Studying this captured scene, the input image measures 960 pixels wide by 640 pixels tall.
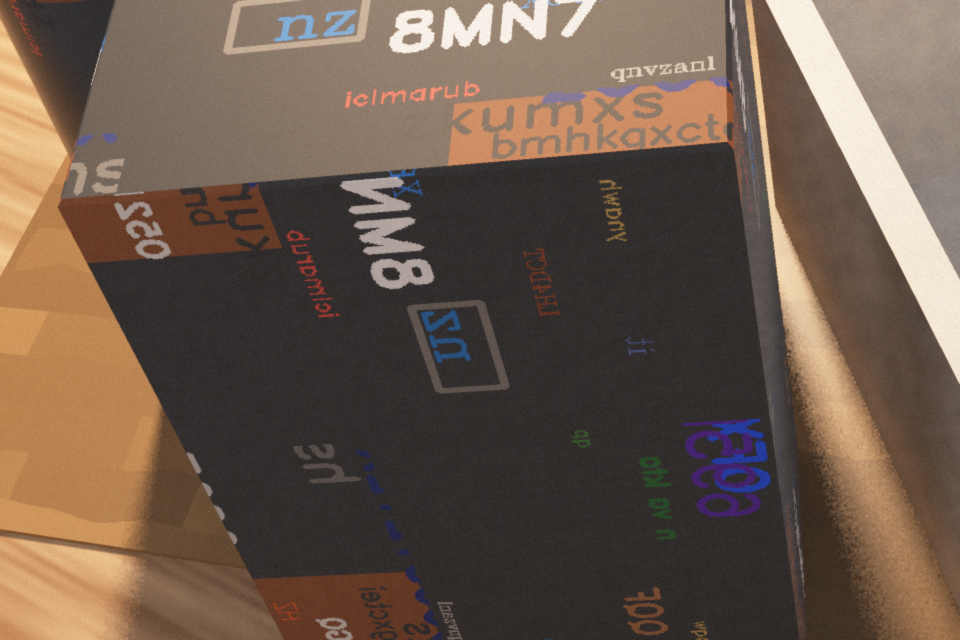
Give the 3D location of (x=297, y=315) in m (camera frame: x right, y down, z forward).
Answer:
(-0.027, -0.001, 0.296)

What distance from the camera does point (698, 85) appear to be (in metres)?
0.27

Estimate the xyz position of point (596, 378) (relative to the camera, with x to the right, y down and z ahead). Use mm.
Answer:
(18, 9, 303)

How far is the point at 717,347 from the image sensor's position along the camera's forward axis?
295 mm

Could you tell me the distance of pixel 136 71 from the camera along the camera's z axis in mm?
295

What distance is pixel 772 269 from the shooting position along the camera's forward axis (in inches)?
13.93

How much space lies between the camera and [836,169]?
37.9 centimetres

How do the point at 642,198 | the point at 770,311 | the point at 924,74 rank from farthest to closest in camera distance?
1. the point at 924,74
2. the point at 770,311
3. the point at 642,198

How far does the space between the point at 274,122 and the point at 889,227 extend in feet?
0.42

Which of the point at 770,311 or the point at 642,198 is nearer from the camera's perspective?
the point at 642,198

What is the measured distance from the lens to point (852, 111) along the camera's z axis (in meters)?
0.38

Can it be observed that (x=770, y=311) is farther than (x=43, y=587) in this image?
No

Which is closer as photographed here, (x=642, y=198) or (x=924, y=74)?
(x=642, y=198)

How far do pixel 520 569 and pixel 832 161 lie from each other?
0.336 feet

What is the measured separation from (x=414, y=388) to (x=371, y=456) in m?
0.02

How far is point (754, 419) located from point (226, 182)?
9.2 cm

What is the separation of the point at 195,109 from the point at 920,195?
220 millimetres

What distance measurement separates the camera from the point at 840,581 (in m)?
0.40

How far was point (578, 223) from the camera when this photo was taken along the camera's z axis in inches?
10.84

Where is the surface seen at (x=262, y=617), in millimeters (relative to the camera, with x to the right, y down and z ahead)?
(-46, 63, 419)

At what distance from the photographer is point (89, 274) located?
1.618 ft

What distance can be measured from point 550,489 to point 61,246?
0.22m

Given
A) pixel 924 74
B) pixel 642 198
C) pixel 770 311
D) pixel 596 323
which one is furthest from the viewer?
pixel 924 74
